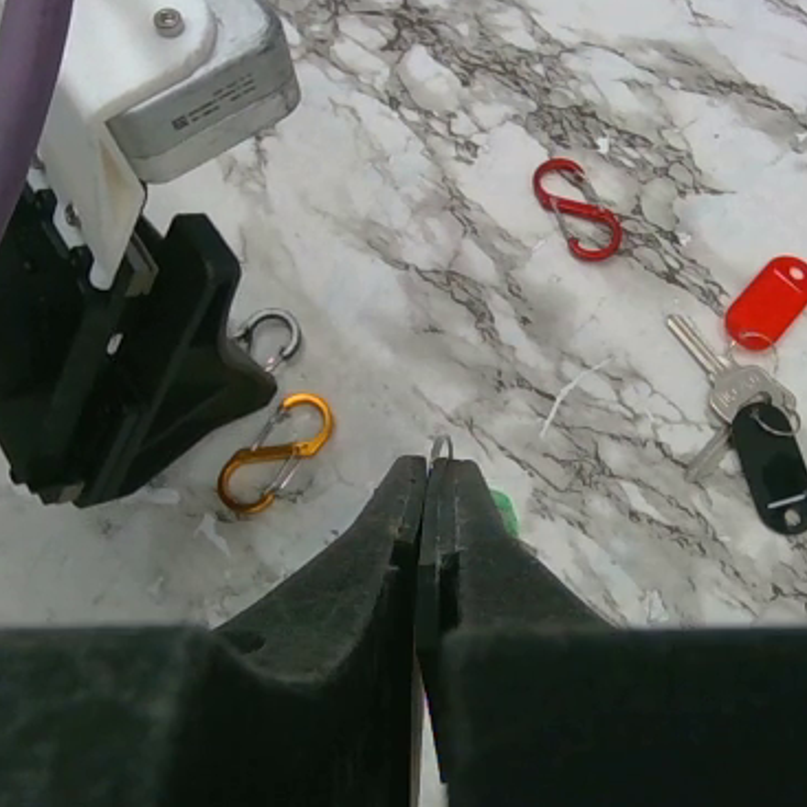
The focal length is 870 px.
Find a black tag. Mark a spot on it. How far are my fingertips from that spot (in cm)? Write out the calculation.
Where the fingertips would meet: pixel (432, 473), depth ≈ 14.9 cm
Black tag: pixel (772, 467), depth ≈ 31.0 cm
Forward = object depth − fingertip depth = 31.0 − 14.9 = 16.1 cm
Right of the fingertips ≈ 11.4 cm
Down from the fingertips ≈ 1.8 cm
Distance = √(forward² + right² + down²) = √(16.1² + 11.4² + 1.8²) = 19.8 cm
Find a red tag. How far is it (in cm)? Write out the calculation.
Pixel: (783, 286)
Edge pixels: (749, 285), (792, 320)
Size in pixels = √((792 − 749)² + (320 − 285)²) = 55 px
Real size ≈ 2.1 cm
Distance = focal length × real size ÷ size in pixels = 870 × 2.1 ÷ 55 = 33.2 cm
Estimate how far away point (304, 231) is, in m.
0.357
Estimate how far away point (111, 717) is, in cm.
3.2
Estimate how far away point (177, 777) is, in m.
0.031
